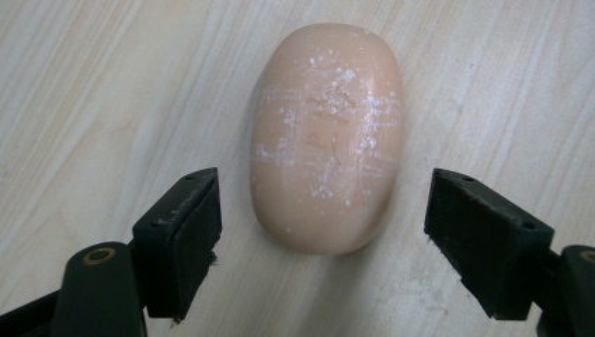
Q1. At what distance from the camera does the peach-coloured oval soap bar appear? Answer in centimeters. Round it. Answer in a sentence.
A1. The camera is 11 centimetres from the peach-coloured oval soap bar.

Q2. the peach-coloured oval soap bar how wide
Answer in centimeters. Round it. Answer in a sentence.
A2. That'd be about 5 centimetres.

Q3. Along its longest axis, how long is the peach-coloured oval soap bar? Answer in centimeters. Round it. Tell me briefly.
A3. Estimated 9 centimetres.

